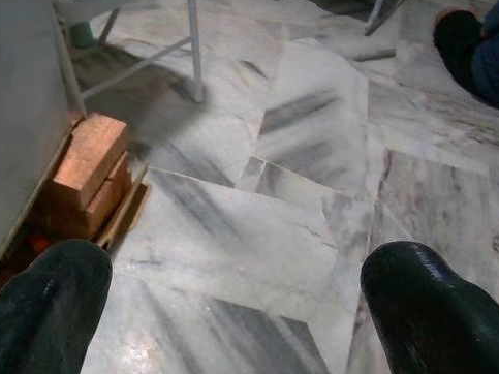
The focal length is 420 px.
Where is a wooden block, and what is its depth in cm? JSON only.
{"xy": [99, 142], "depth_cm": 84.7}
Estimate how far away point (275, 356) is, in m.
0.849
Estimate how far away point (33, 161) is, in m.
0.701
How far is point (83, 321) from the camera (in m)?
0.088
